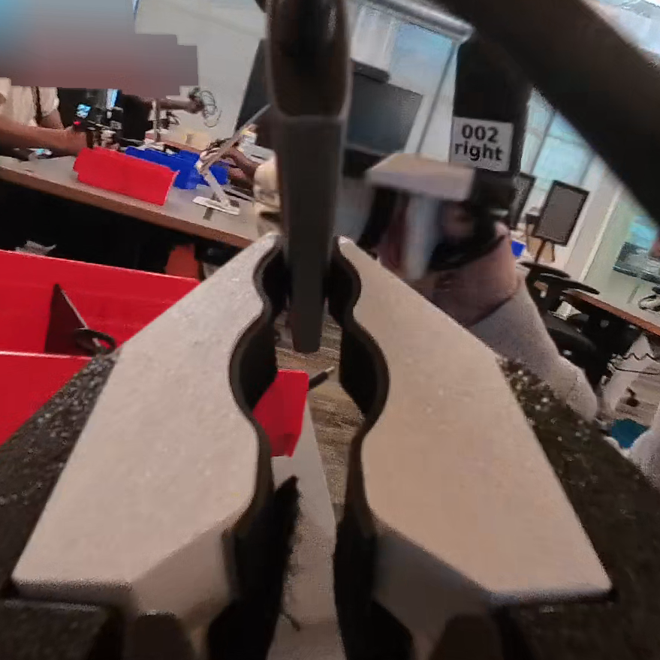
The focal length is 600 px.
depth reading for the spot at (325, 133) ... 88 mm.
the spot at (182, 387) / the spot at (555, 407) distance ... 54 mm.
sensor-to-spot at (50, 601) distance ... 63 mm.
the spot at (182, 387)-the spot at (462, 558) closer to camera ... The spot at (462, 558).
